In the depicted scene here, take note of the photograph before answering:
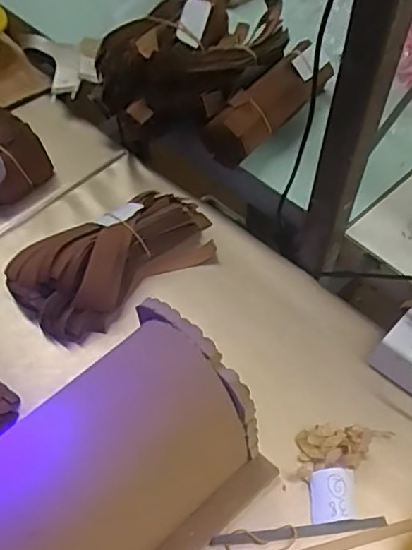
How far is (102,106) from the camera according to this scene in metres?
0.619

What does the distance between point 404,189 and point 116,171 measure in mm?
293

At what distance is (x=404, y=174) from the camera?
58.1 centimetres

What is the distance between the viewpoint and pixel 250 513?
385mm

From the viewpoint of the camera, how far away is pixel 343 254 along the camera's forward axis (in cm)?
53.4

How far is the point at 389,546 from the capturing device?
373mm

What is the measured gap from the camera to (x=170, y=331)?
367mm

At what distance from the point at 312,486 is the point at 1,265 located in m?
0.335

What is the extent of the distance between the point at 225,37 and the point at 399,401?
1.385ft

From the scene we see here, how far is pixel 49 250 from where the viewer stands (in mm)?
495

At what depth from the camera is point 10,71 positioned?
0.713 m

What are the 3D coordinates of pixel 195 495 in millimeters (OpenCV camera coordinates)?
(-8, 153, 360)

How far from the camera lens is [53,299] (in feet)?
1.591

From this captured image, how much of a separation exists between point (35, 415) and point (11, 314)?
6.99 inches

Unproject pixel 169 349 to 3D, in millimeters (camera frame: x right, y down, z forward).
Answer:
(-23, 51, 358)

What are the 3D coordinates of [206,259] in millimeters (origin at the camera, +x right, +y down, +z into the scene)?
(2, -9, 539)
